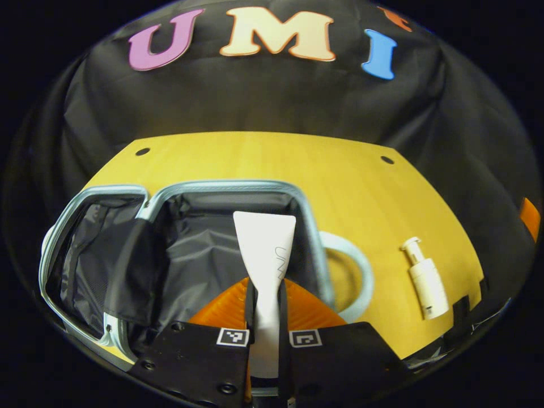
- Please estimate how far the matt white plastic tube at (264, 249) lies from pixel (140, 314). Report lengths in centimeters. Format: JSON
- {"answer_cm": 17.9}
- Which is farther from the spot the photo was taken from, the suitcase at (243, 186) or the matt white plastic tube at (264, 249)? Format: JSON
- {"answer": "suitcase"}
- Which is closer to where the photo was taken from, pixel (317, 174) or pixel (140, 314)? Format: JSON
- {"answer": "pixel (140, 314)"}
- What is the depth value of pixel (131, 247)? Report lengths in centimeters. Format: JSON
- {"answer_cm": 15.8}
